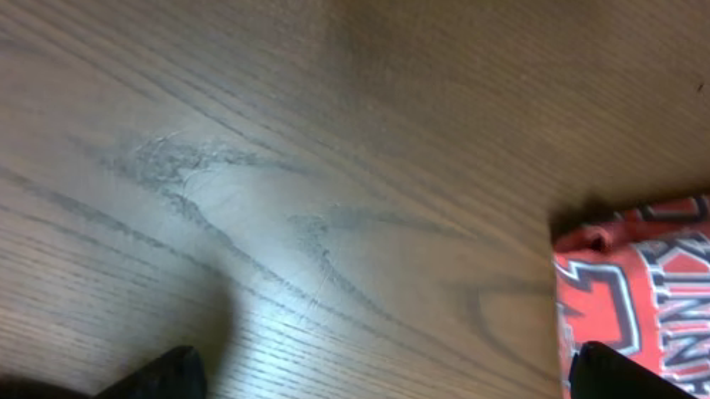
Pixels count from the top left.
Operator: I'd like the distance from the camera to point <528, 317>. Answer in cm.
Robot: about 30.7 centimeters
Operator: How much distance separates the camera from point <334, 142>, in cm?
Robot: about 26.1 centimeters
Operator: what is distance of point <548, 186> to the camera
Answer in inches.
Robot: about 11.0 inches
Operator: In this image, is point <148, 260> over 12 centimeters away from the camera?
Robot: yep
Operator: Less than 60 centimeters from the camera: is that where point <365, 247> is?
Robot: yep
